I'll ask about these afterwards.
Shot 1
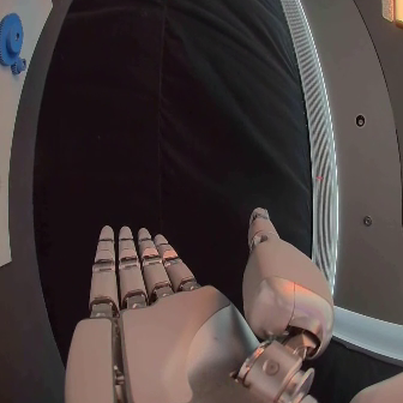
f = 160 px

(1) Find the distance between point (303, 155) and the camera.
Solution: 110cm
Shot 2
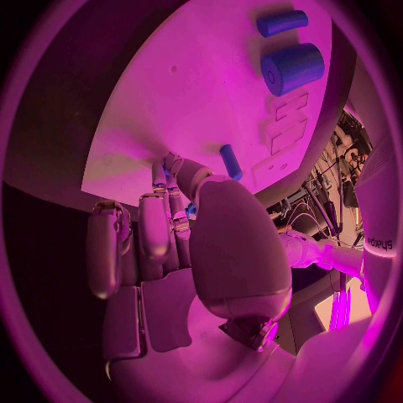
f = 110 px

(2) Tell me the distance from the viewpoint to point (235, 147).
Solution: 16cm
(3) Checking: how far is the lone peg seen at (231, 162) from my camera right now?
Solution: 13cm
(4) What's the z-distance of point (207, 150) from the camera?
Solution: 15cm
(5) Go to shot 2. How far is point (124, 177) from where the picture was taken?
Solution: 15cm
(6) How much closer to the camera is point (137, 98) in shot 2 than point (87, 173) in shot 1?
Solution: 36cm
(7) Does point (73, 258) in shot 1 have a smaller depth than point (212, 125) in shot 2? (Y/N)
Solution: N
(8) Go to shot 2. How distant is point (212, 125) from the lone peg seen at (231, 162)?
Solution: 4cm
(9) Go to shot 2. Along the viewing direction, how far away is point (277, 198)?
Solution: 54cm
